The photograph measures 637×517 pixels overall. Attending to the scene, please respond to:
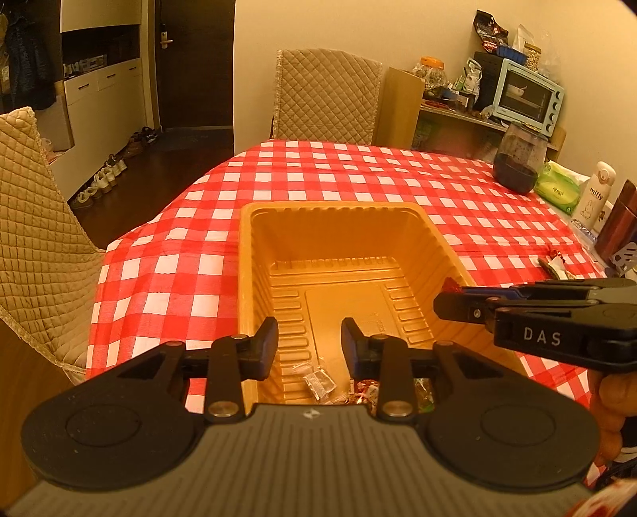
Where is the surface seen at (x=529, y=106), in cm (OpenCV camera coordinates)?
(107.3, -70.8, 102.3)

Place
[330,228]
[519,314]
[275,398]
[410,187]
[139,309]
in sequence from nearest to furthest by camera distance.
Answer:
[519,314] < [275,398] < [139,309] < [330,228] < [410,187]

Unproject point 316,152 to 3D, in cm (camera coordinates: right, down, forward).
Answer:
(1.3, -20.6, 60.2)

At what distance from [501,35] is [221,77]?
7.972ft

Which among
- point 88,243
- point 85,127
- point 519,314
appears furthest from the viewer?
point 85,127

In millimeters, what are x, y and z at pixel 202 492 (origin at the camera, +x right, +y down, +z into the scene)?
(-18, 41, 35)

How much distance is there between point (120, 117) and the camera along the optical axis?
2019 mm

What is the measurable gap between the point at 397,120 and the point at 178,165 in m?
1.755

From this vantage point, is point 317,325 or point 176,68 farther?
point 176,68

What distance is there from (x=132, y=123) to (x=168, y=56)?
798mm

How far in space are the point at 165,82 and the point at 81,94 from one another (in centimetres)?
122.4

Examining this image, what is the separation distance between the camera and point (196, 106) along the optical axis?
8.681 ft

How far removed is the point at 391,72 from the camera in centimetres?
116.3

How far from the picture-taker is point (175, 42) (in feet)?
7.171

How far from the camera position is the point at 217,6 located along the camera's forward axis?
197.1 cm

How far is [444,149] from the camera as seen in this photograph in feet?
4.718

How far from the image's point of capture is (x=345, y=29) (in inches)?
42.26

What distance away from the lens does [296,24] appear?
3.442 feet

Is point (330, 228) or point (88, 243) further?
point (88, 243)

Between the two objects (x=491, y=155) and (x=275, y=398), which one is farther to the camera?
(x=491, y=155)

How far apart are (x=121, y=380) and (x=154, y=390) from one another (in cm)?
1.2

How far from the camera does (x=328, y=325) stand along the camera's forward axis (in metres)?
0.284

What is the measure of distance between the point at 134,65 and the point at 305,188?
2781 millimetres
